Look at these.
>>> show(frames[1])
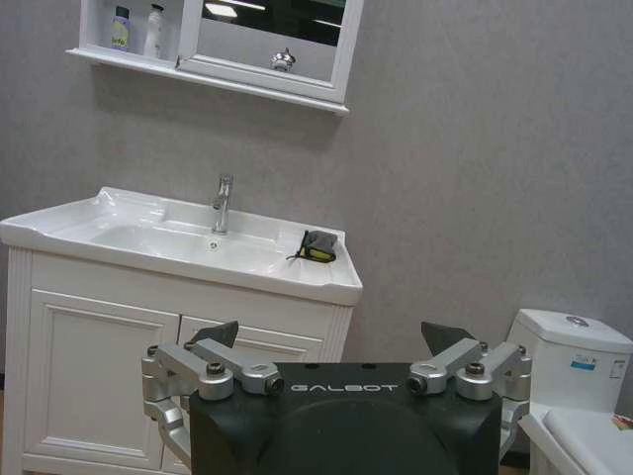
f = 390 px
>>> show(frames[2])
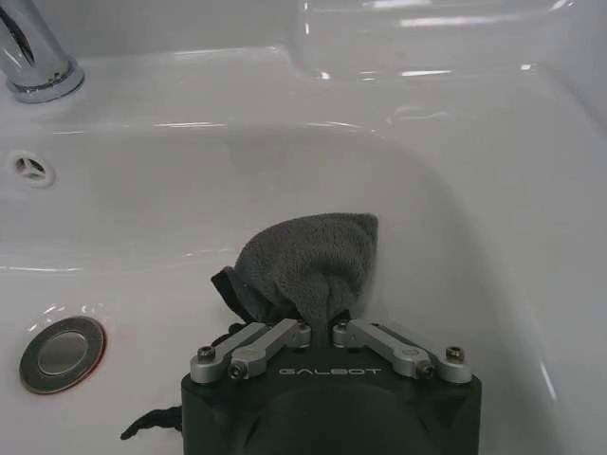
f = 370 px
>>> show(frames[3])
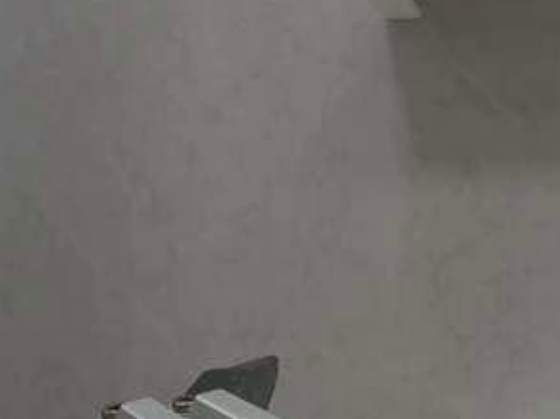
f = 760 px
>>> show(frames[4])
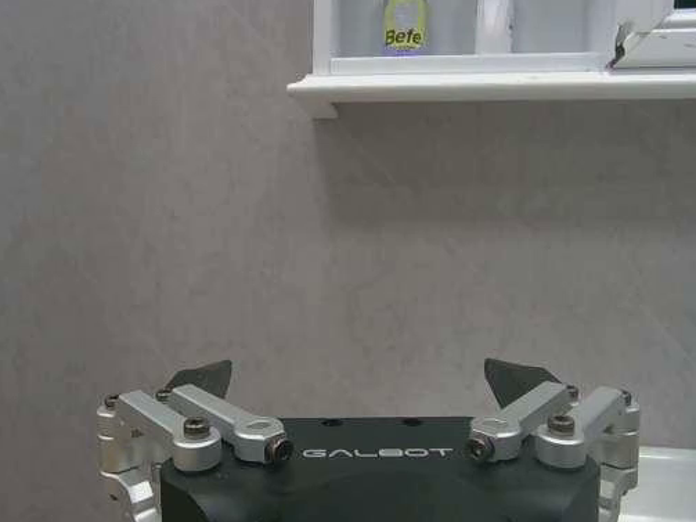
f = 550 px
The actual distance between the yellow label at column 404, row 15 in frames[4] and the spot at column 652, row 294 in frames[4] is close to 0.40 metres.
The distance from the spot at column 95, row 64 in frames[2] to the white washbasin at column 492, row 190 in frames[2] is 0.30 metres.
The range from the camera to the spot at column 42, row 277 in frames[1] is 0.84 metres.
